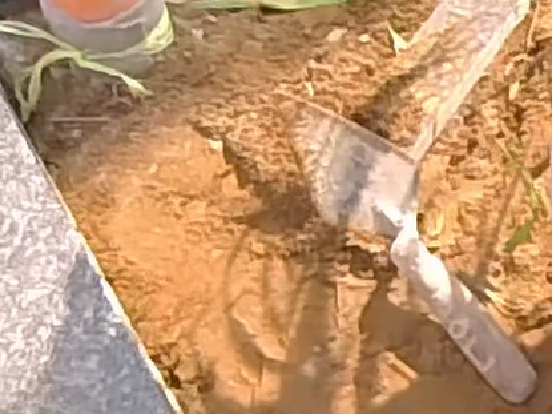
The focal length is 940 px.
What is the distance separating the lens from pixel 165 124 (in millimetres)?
797

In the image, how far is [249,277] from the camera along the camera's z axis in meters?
0.709

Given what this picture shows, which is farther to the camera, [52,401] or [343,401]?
[343,401]

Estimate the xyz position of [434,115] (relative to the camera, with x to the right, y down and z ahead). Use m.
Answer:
(0.125, -0.072, 0.733)

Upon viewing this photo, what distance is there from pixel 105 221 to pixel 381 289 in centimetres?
23.0

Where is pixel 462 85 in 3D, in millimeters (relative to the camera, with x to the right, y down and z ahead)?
(150, -97, 743)

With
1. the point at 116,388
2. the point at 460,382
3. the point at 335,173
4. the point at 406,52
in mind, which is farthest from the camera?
the point at 406,52

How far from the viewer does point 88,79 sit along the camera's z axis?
2.736 feet

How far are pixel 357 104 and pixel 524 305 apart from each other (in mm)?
213

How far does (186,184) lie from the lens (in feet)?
2.506

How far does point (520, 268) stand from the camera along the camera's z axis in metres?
0.656

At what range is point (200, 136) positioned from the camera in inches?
30.92

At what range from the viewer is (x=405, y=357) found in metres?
0.645

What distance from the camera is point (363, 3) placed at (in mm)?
860

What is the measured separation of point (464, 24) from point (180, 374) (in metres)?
0.366

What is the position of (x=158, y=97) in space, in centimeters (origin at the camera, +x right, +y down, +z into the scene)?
(-9.9, -9.4, 81.0)

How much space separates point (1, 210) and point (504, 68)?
399 mm

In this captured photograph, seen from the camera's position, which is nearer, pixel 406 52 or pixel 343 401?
pixel 343 401

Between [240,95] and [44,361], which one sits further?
[240,95]

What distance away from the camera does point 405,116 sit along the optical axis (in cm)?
73.1

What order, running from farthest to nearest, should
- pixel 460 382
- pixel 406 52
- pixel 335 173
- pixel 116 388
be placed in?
1. pixel 406 52
2. pixel 335 173
3. pixel 460 382
4. pixel 116 388

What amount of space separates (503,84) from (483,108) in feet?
0.087

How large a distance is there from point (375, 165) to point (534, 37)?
0.183 m
